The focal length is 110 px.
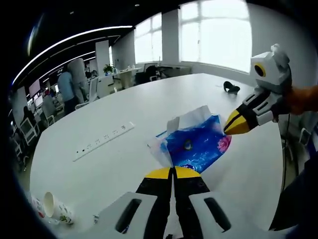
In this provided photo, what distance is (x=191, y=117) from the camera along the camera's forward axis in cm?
17.3

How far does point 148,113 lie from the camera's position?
486 millimetres

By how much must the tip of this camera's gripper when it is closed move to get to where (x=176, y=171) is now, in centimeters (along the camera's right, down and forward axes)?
(1.0, -0.2, -2.9)

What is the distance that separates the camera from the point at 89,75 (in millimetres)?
3708

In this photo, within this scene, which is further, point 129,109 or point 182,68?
point 182,68

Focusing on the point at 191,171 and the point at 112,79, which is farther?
the point at 112,79

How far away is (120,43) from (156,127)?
231.12 inches

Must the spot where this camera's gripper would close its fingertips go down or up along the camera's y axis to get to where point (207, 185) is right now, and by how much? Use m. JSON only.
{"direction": "down", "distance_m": 0.098}

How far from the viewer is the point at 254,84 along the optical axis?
52.66 inches

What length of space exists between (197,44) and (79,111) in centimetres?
247.5

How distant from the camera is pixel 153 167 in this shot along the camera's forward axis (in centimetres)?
25.6

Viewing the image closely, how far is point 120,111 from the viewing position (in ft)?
1.71

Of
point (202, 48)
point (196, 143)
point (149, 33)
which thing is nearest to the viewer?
point (196, 143)

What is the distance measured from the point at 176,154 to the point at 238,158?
0.24 m

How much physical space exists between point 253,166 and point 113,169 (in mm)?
408

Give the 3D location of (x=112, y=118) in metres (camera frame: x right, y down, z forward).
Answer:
(-0.276, -0.022, 0.464)

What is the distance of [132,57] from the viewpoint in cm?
367.4

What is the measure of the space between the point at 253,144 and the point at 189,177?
0.36 meters

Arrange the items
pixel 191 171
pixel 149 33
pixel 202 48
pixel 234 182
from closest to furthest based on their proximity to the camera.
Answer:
pixel 191 171 → pixel 234 182 → pixel 202 48 → pixel 149 33

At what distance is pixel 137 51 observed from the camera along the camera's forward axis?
3346 millimetres

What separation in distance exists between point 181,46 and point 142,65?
1792 millimetres

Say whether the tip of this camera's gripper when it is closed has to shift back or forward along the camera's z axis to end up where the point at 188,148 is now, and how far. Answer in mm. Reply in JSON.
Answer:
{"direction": "forward", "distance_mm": 35}

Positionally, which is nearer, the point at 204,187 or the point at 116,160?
the point at 204,187

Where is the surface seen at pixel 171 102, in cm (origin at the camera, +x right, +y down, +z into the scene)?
(1.3, -11.7, 58.5)

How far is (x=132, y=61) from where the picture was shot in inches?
148.77

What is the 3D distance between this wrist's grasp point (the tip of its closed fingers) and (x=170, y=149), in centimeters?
2.1

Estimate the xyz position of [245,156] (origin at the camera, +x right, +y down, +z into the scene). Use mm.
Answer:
(240, 107, 257)
